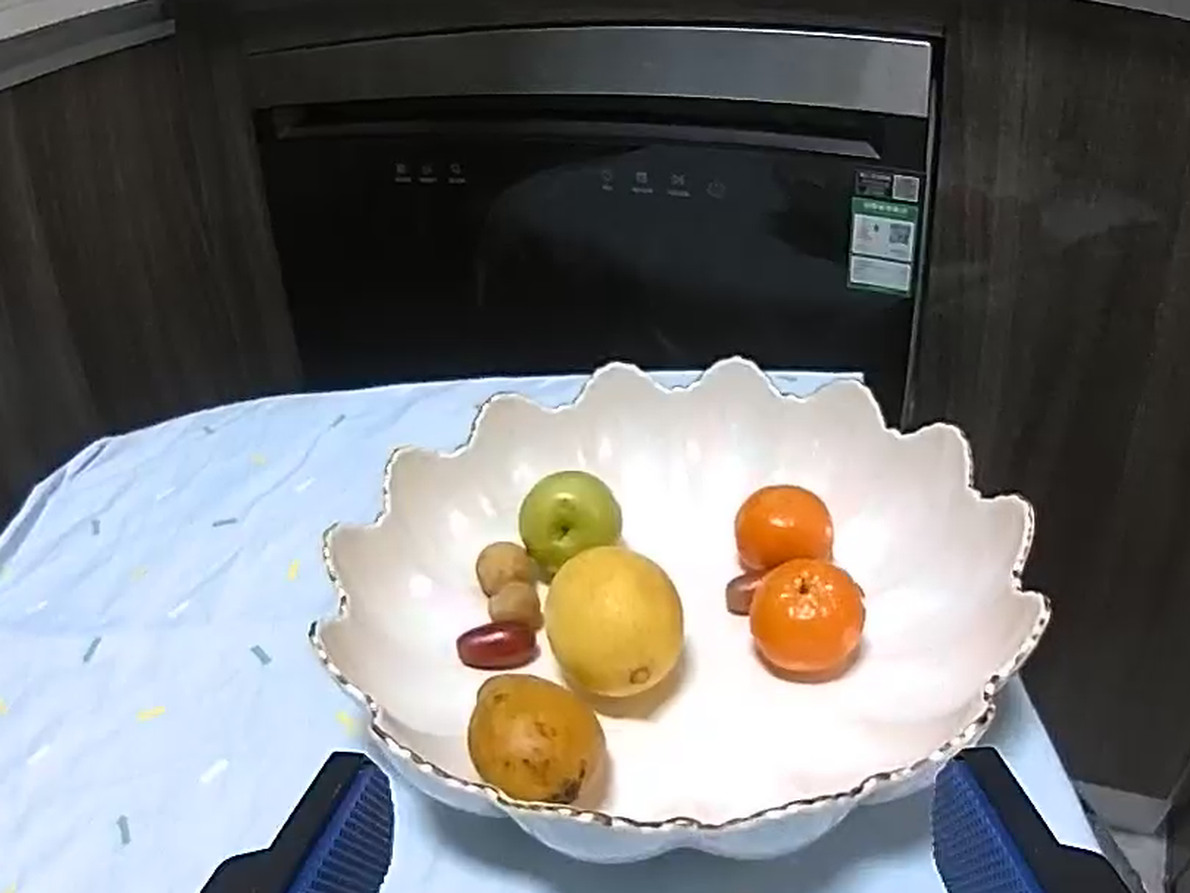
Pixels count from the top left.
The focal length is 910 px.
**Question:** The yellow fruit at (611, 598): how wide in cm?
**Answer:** roughly 5.2 centimeters

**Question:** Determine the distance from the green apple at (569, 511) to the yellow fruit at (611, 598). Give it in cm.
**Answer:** roughly 7.6 centimeters

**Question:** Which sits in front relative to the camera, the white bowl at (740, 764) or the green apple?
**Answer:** the white bowl

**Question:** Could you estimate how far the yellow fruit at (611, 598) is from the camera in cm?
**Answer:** roughly 33.8 centimeters

